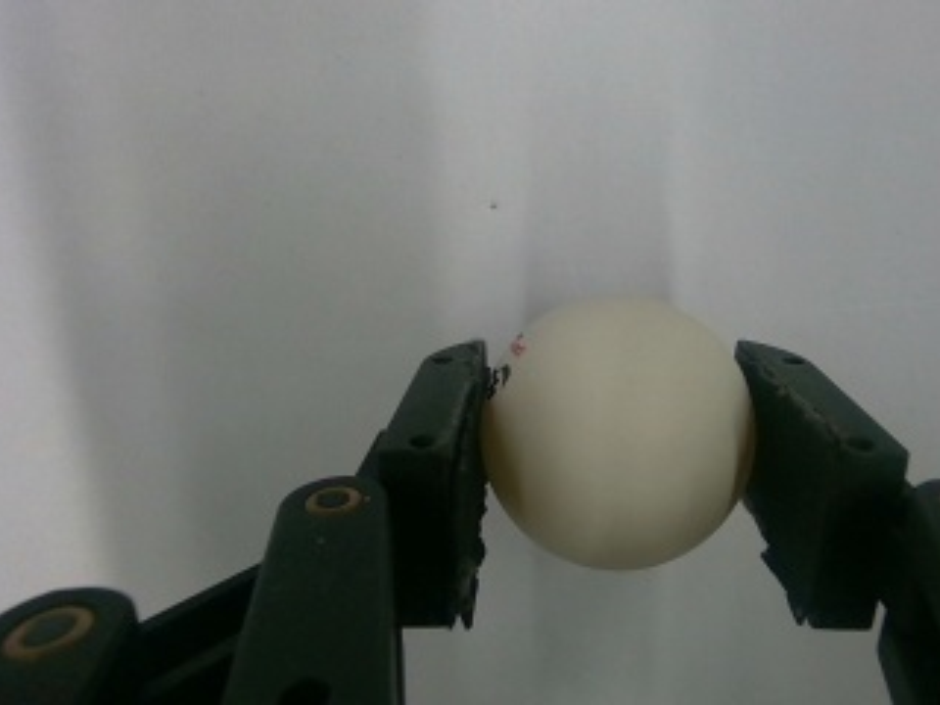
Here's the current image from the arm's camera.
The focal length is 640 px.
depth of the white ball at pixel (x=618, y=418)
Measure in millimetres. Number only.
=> 74
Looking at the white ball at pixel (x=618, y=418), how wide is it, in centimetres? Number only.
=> 3.4
